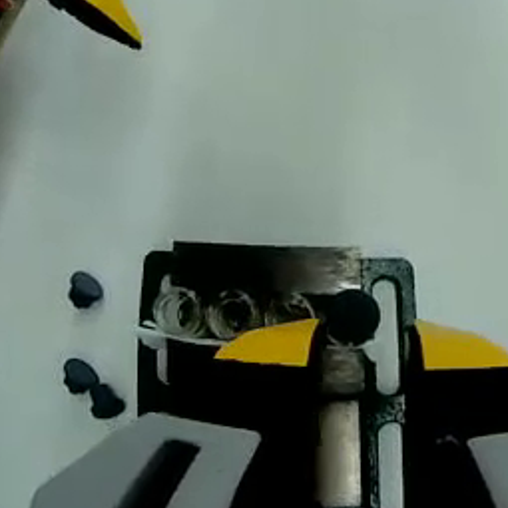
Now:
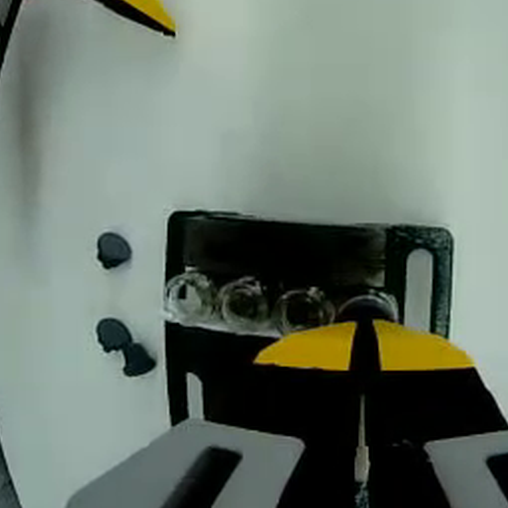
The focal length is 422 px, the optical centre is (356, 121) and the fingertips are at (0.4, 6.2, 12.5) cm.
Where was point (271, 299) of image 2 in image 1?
[261, 309]
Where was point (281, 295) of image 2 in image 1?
[269, 305]
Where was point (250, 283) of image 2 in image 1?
[237, 294]
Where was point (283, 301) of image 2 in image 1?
[270, 309]
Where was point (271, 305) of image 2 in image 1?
[262, 313]
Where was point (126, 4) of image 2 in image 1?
[99, 13]
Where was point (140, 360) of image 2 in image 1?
[107, 399]
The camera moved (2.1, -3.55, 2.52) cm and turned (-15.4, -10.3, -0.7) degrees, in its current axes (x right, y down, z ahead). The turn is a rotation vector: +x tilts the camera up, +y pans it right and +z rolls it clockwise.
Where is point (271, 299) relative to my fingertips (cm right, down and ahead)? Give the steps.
Match in image 1: (261, 309)
Lens distortion: noticeable, but triangulation still works here
Corrected for the turn = (261, 309) rotated by (15.4, 10.3, 0.7) degrees = (342, 181)
Parallax in y = 181 − 299 = -118 px
Pixels from centre = 181 − 121 = 60 px
Depth = (focal length × move down − pixels from centre × move ahead) / parallax = (422 × (-3.55) − 60 × 2.52) / (-118) = (-1498.1 − 151.2) / (-118) = -1649.3 / (-118) = 14.0 cm
Right of the camera ≈ -3.1 cm
Down from the camera ≈ 6.4 cm
From the fingertips = (right, down, depth) − fingertips = (-3.1, 6.4, 14.0) − (0.4, 6.2, 12.5) = (-3.5, 0.2, 1.5) cm
Would closing now pinch that exact spot? maybe
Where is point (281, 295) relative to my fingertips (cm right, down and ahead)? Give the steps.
Match in image 1: (269, 305)
Lens distortion: noticeable, but triangulation still works here
Corrected for the turn = (269, 305) rotated by (15.4, 10.3, 0.7) degrees = (349, 179)
Parallax in y = 179 − 295 = -116 px
Pixels from centre = 179 − 121 = 58 px
Depth = (focal length × move down − pixels from centre × move ahead) / parallax = (422 × (-3.55) − 58 × 2.52) / (-116) = (-1498.1 − 146.16) / (-116) = -1644.26 / (-116) = 14.2 cm
Right of the camera ≈ -2.7 cm
Down from the camera ≈ 6.3 cm
From the fingertips = (right, down, depth) − fingertips = (-2.7, 6.3, 14.2) − (0.4, 6.2, 12.5) = (-3.1, 0.1, 1.7) cm
Would closing now pinch that exact spot? no
